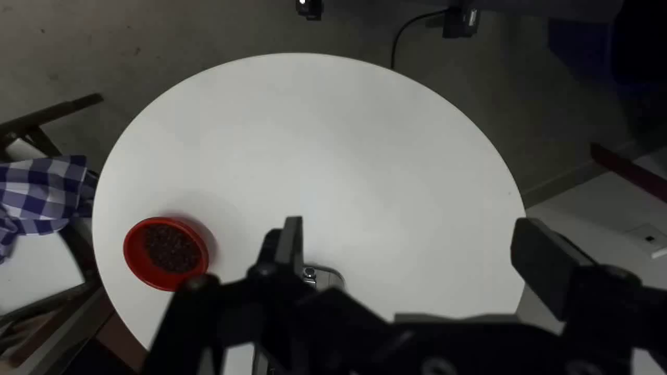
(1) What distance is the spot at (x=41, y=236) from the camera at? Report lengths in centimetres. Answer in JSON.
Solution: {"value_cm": 108}
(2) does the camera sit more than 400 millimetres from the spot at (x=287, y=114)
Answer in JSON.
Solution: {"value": true}
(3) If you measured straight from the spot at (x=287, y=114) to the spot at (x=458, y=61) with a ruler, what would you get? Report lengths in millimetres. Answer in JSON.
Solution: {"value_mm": 827}
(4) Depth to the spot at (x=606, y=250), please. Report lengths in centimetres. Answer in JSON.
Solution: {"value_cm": 104}
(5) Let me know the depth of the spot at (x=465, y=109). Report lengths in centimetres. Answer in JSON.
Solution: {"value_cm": 133}
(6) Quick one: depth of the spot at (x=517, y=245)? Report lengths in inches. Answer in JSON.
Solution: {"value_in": 6}
